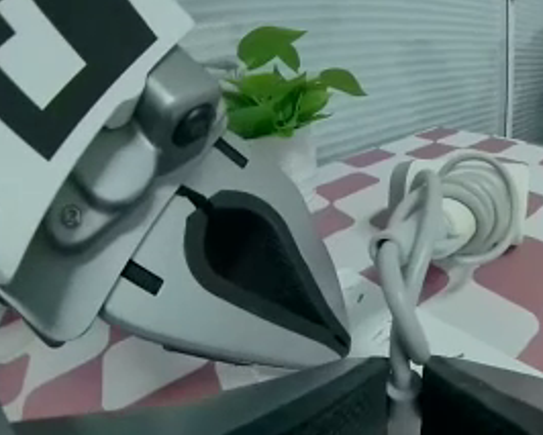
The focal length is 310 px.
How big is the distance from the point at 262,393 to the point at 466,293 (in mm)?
173

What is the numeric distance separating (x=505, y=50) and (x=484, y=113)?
0.705 feet

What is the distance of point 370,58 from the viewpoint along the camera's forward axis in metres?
0.54

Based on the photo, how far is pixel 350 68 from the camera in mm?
531

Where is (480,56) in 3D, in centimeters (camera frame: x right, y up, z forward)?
(51.1, 44.0, 62.3)

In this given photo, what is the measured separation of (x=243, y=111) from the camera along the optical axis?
34.6 centimetres

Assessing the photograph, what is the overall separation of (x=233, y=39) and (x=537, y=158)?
497 mm

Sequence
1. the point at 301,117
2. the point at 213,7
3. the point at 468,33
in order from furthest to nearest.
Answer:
the point at 468,33
the point at 213,7
the point at 301,117

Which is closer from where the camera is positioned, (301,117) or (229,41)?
(301,117)

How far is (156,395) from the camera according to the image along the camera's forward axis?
20.2 cm

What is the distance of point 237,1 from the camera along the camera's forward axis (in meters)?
0.44

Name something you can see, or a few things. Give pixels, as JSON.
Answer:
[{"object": "cord", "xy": [409, 227]}]

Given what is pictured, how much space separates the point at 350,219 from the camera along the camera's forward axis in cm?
33.3

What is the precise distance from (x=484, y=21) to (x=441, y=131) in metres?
0.41

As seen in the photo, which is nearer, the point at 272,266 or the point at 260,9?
the point at 272,266

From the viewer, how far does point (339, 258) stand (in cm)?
27.7

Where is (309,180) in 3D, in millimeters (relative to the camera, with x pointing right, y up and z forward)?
(46, 46, 397)

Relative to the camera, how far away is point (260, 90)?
1.170 ft
